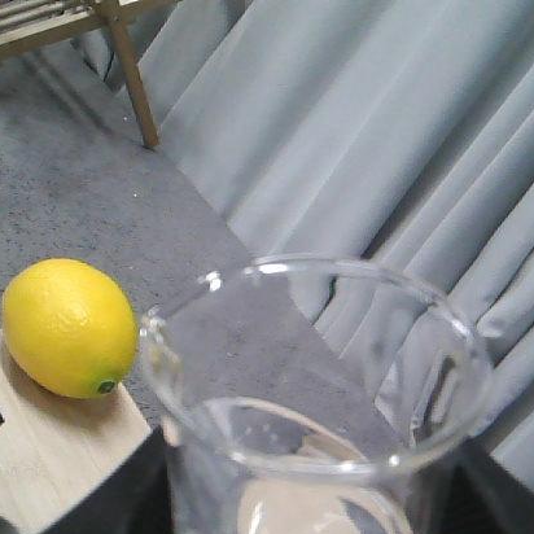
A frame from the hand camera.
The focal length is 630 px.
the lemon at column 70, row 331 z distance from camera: 31.7 cm
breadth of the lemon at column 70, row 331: 7.7 cm
